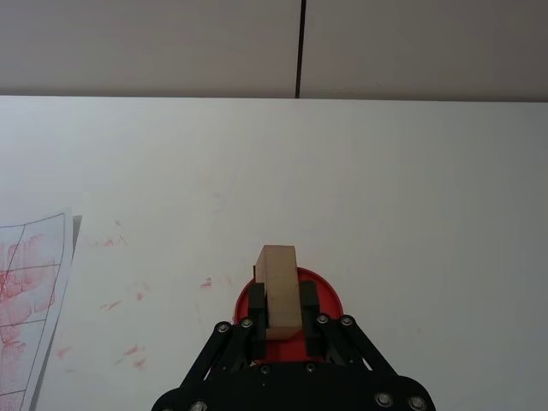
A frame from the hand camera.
**Depth estimate for the point at (507, 87), please. Use millimeters. No need to be exact. Just the number.**
324

**Depth to the point at (331, 110), please. Use millimeters. No need to be exact. Just the number.**
319

**What's the range from the camera to the point at (58, 343)? Use millimeters. No need to be exact. Just the number.**
198

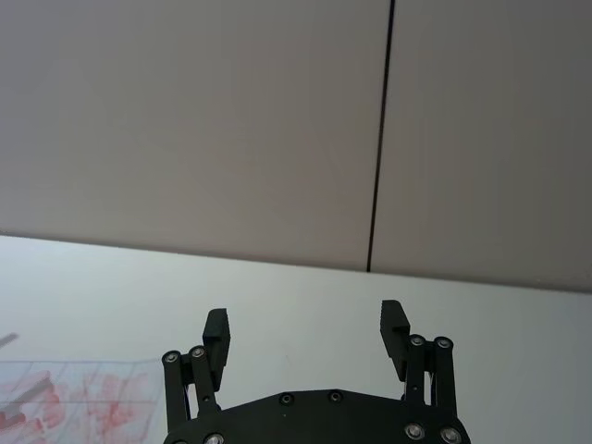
**Depth estimate for the point at (36, 259), please. Use millimeters. No need to be exact. Just the number.**
461

**Depth to the point at (51, 376), please. Use millimeters. No need to be exact. Just the number.**
327

**What's the range from the camera to the point at (538, 187)? Use millimeters. No need to be exact. Just the number.**
328

